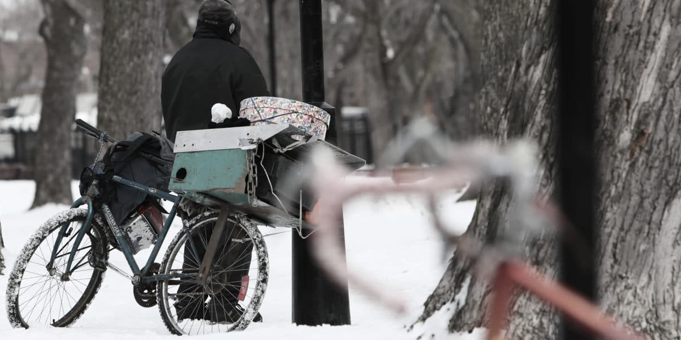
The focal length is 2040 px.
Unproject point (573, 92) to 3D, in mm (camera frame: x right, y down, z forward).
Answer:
(280, -93, 2446)

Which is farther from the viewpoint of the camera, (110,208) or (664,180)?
(110,208)

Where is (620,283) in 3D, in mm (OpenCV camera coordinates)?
(1058, 429, 7692)

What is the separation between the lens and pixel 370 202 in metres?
2.34

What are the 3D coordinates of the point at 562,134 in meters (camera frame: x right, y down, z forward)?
(0.27, -0.04, 2.44)

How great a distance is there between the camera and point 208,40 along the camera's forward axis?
38.4 ft

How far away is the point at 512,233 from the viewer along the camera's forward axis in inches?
95.2

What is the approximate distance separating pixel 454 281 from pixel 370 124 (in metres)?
60.5

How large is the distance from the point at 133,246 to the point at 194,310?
2.09 feet

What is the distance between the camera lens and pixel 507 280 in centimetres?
255

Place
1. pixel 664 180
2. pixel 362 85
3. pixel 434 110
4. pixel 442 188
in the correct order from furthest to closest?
pixel 362 85, pixel 664 180, pixel 434 110, pixel 442 188

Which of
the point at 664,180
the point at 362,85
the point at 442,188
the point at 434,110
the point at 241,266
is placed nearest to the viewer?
the point at 442,188

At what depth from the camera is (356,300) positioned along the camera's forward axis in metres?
12.5

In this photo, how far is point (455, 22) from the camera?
3678cm

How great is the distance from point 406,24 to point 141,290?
58.4 meters

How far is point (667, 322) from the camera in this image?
25.3 feet

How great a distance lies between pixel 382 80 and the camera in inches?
2068

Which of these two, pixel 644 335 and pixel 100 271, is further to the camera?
pixel 100 271

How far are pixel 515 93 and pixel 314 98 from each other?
276 cm

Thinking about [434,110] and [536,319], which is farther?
[536,319]

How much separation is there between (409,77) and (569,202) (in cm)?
7287

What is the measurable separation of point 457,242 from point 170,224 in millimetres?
8795

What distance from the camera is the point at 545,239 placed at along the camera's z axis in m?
7.80
